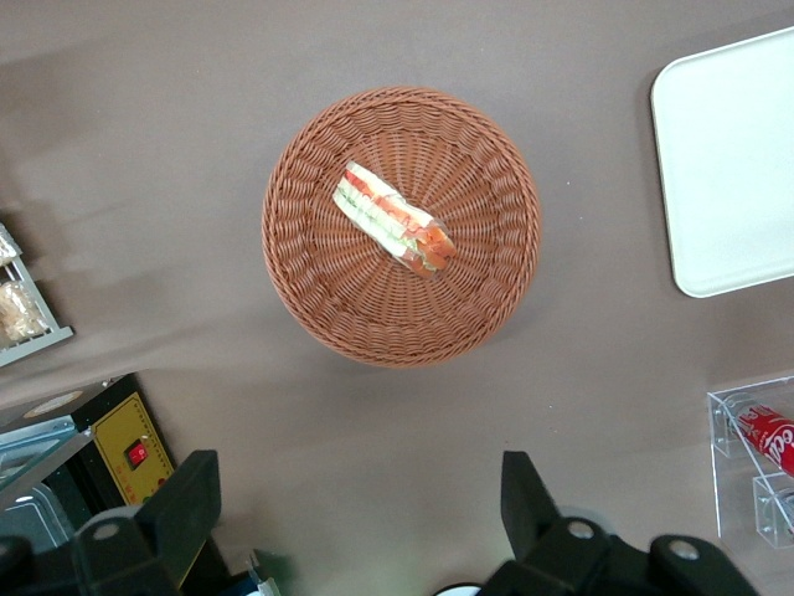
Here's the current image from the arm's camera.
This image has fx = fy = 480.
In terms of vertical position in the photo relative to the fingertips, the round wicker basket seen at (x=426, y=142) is further up.
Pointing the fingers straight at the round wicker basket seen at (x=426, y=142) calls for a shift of 4 cm right and 17 cm up.
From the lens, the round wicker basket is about 52 cm away.
